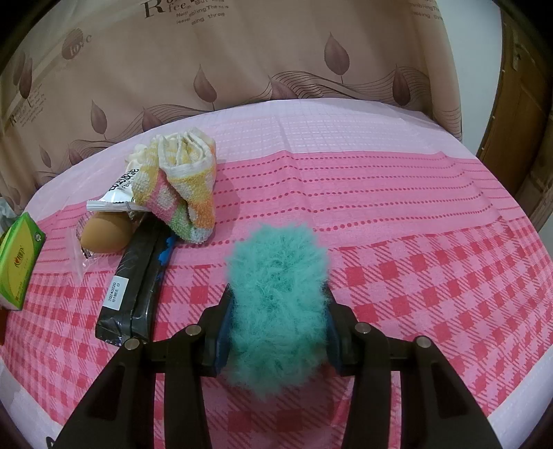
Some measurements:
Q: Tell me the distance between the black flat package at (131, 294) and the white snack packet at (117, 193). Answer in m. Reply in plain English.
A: distance from the black flat package at (131, 294) to the white snack packet at (117, 193) is roughly 0.078 m
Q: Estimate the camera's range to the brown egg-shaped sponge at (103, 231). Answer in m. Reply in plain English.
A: The depth of the brown egg-shaped sponge at (103, 231) is 0.128 m.
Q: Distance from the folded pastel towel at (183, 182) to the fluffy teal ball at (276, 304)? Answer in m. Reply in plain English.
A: The folded pastel towel at (183, 182) lies at a distance from the fluffy teal ball at (276, 304) of about 0.090 m.
